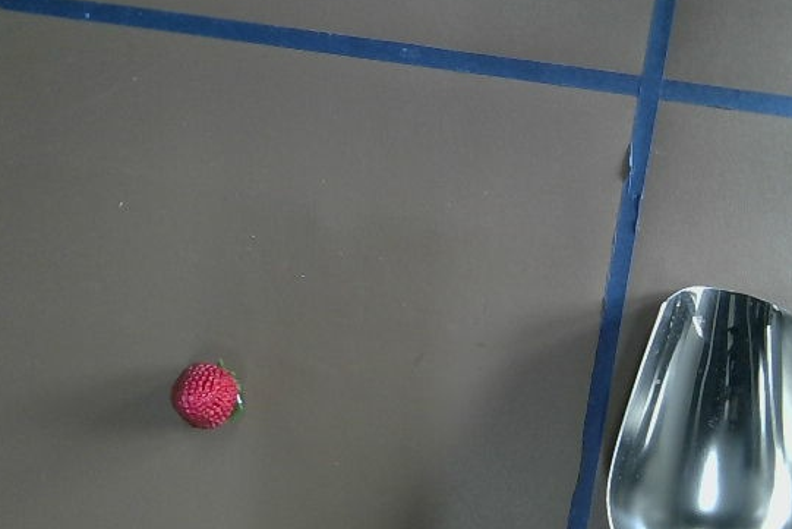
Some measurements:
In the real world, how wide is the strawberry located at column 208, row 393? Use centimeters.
That'd be about 3.3 centimeters.

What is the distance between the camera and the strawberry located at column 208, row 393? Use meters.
The strawberry located at column 208, row 393 sits about 0.325 meters away.

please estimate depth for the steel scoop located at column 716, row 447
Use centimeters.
Around 31.7 centimeters.

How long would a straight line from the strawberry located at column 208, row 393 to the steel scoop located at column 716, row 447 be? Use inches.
Roughly 9.5 inches in a straight line.

